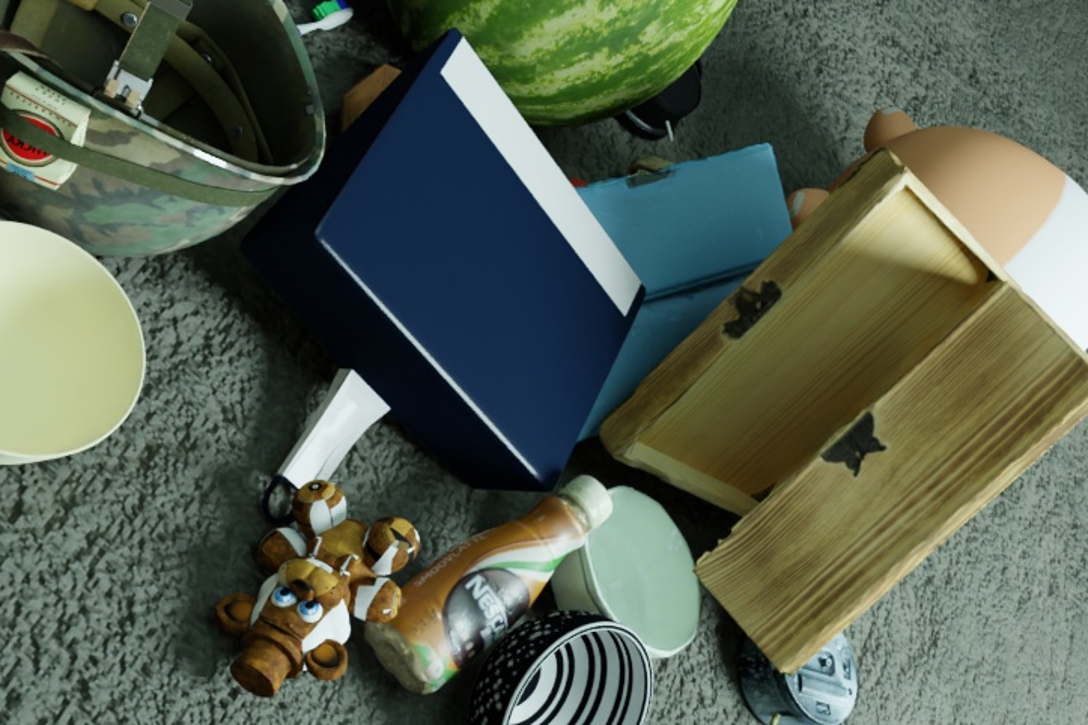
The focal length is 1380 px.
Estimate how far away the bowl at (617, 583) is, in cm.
91.9
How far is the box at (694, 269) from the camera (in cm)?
98.5
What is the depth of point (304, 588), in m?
0.720
